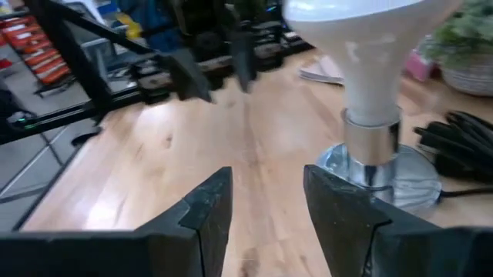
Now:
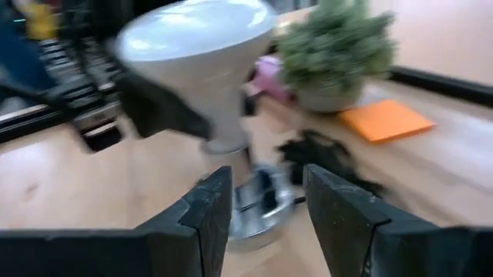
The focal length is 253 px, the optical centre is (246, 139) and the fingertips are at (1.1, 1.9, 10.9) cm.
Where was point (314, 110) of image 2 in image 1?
[463, 91]
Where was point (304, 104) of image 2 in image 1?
[450, 83]
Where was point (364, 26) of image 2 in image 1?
out of view
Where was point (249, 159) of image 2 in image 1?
[397, 137]
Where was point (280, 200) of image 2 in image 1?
[417, 189]
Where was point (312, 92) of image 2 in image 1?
[461, 70]
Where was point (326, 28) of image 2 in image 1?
out of view
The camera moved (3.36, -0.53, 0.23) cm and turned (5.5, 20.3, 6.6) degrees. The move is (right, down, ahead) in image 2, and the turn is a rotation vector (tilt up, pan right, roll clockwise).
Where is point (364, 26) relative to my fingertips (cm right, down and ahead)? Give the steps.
Same point in image 1: out of view, so can't triangulate
Estimated depth ≈ 26.3 cm
Right of the camera ≈ 12.5 cm
Down from the camera ≈ -11.9 cm
From the fingertips = (right, down, depth) − fingertips = (12.5, -11.9, 26.3) − (1.1, 1.9, 10.9) = (11.4, -13.8, 15.4) cm
Between the fingers? no
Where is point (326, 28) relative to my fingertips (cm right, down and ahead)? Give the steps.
Same point in image 1: out of view, so can't triangulate
Estimated depth ≈ 28.4 cm
Right of the camera ≈ 9.2 cm
Down from the camera ≈ -12.6 cm
From the fingertips = (right, down, depth) − fingertips = (9.2, -12.6, 28.4) − (1.1, 1.9, 10.9) = (8.1, -14.5, 17.5) cm
Between the fingers? no
